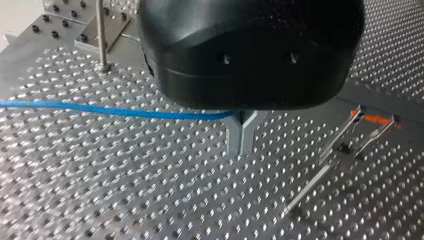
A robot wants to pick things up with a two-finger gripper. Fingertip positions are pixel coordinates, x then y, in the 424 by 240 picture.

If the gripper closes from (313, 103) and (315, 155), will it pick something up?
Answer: No

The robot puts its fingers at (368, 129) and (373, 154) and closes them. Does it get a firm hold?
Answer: Yes

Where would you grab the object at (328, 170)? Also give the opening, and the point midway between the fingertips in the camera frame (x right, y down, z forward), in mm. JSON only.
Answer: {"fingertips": [[350, 110], [359, 164]], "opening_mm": 58, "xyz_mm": [114, 7, 248]}

